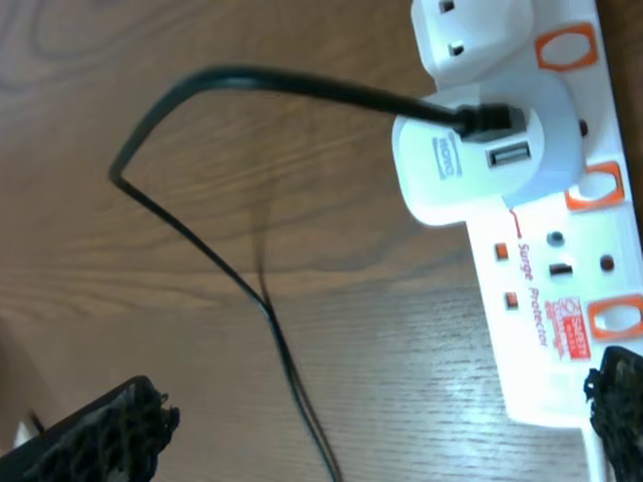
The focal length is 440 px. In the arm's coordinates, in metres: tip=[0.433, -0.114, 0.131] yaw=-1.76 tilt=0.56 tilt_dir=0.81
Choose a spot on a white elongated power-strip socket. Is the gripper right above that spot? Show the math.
White elongated power-strip socket: at (557, 249)
Spot straight below the gripper: (483, 283)
Gap right in the picture ≈ 0.031 m
Gap up in the picture ≈ 0.018 m
Picture right, in the arm's axes = (cos(yaw), sin(yaw)) = (cos(-1.76), sin(-1.76)) = (-0.188, -0.982)
Picture up, in the arm's axes = (-sin(yaw), cos(yaw)) = (0.982, -0.188)
Move = gap right × picture right + gap up × picture up = 0.031 × (-0.188, -0.982) + 0.018 × (0.982, -0.188) = (0.012, -0.034) m
Goal = tip + move = (0.433, -0.114) + (0.012, -0.034) = (0.445, -0.148) m
Length of the move = √(0.012² + (-0.034)²) = 0.036 m
Lined up (within 0.02 m)? 0.036 ≥ 0.02, so no
